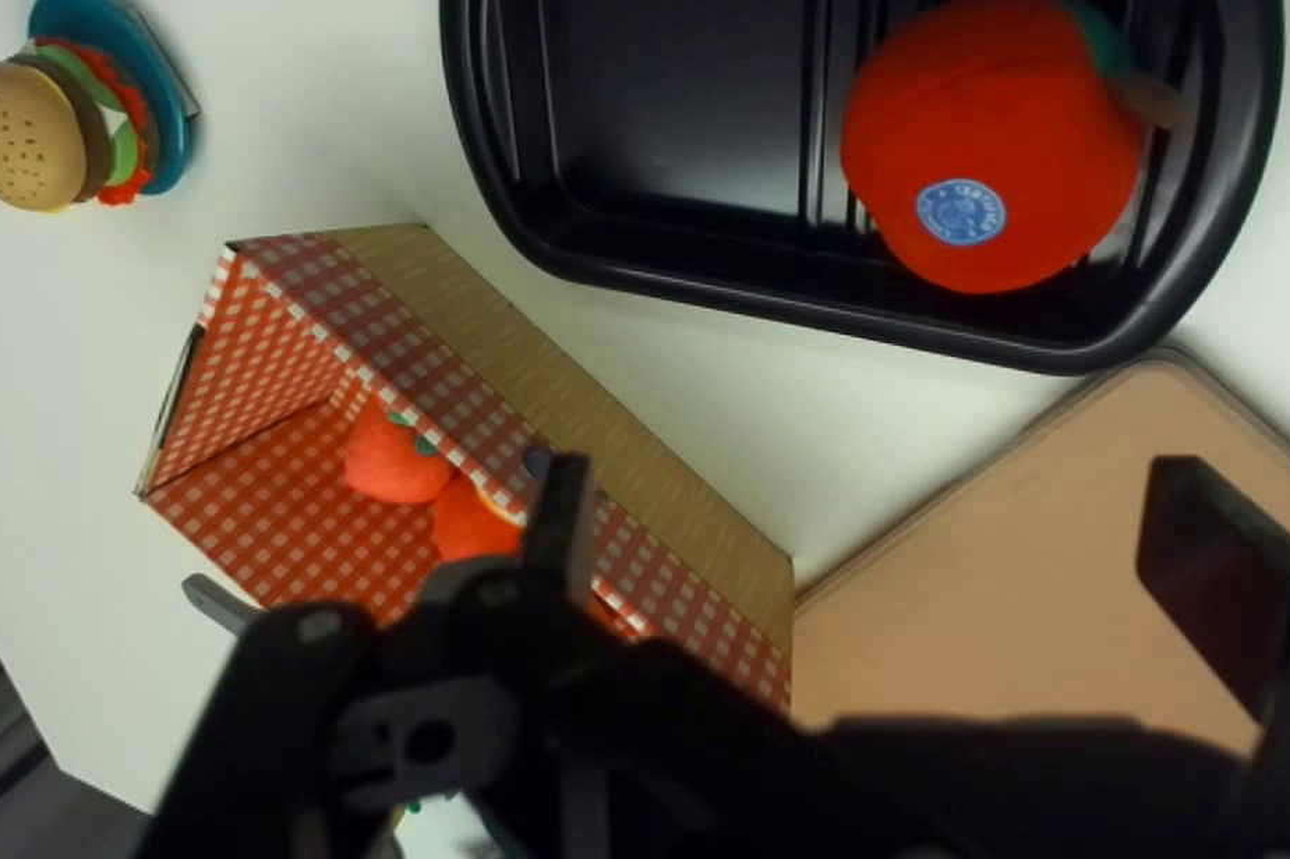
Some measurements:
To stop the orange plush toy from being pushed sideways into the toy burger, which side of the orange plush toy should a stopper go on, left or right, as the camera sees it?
left

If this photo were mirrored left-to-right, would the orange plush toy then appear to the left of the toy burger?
yes

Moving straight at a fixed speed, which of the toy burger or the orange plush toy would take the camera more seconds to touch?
the toy burger

